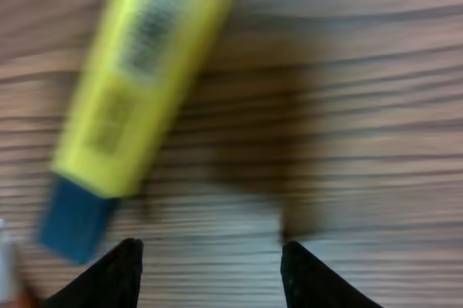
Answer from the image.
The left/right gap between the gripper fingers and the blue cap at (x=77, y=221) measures 0.046 meters to the left.
